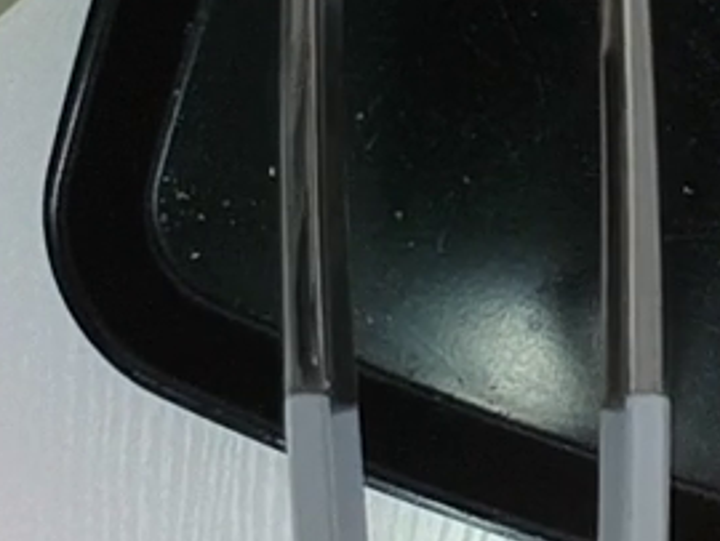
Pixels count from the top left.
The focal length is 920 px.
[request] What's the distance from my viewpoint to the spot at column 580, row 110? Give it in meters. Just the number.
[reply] 0.187
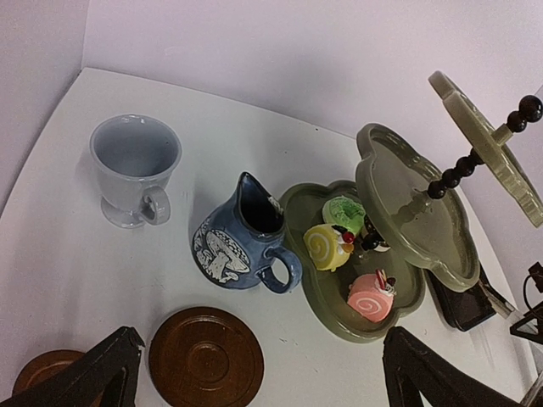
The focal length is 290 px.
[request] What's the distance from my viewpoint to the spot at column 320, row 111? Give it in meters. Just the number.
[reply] 0.594
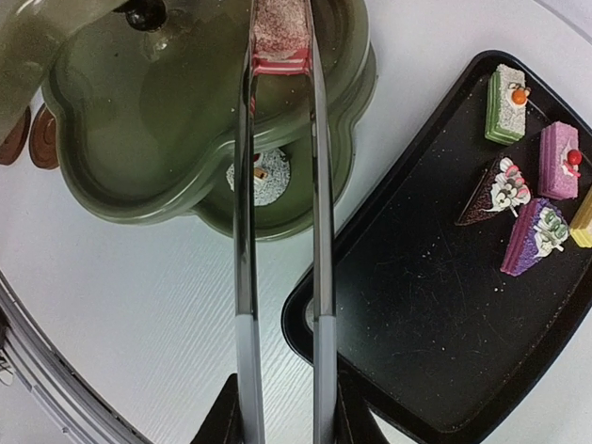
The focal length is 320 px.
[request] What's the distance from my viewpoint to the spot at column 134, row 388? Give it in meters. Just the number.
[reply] 0.314
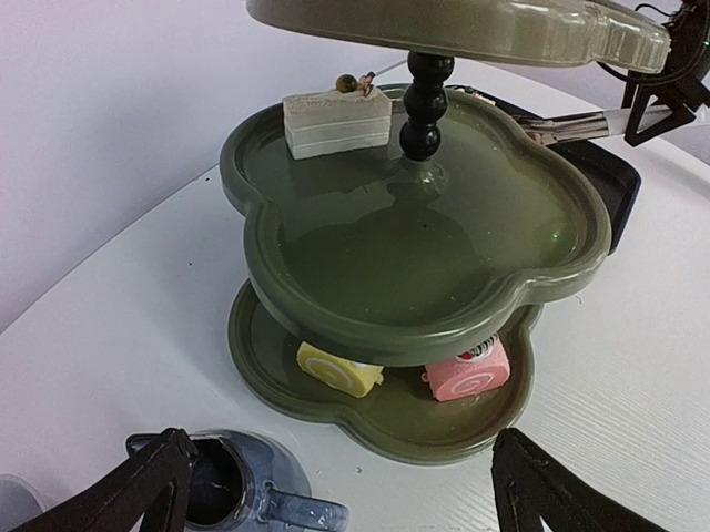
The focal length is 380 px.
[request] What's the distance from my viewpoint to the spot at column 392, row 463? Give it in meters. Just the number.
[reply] 0.235
